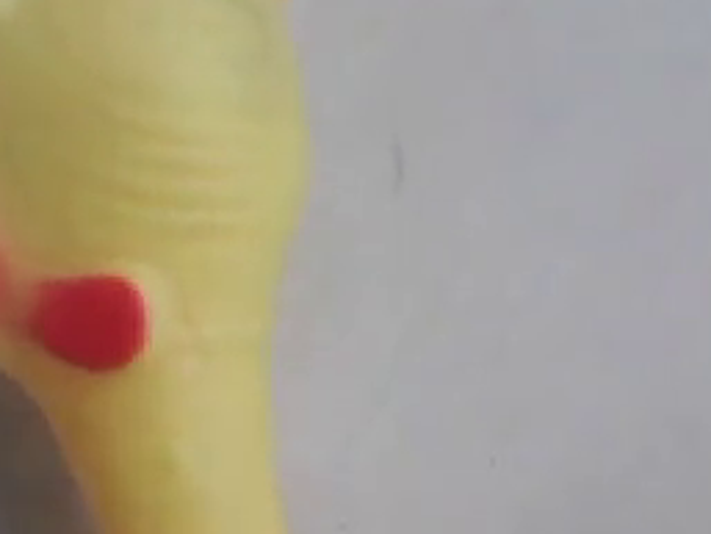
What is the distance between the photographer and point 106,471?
0.160m

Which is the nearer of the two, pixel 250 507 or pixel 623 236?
pixel 250 507

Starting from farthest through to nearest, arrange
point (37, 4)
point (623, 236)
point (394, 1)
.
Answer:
point (623, 236) > point (394, 1) > point (37, 4)

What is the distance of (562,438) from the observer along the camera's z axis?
0.240 meters

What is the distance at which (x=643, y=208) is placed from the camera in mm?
237

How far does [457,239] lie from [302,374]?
0.111ft

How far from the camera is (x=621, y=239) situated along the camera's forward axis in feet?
0.775

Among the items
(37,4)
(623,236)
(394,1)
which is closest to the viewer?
(37,4)

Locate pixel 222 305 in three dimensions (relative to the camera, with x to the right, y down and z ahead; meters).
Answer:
(-0.016, 0.005, 0.160)

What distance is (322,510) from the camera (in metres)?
0.220

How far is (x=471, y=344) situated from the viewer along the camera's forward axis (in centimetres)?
22.7

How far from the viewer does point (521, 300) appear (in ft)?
0.754

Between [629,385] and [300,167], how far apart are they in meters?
0.099

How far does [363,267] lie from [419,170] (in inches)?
0.69

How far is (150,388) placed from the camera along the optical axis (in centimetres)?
15.6

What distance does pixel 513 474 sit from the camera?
0.776 ft

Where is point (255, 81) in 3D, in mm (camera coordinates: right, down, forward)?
(-12, -22, 160)

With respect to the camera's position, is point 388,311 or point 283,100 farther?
point 388,311

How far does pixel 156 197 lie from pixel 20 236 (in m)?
0.017

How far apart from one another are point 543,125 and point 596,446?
2.32 inches

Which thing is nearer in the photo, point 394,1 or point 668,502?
point 394,1

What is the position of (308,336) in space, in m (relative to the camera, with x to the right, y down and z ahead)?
(-0.007, 0.011, 0.213)
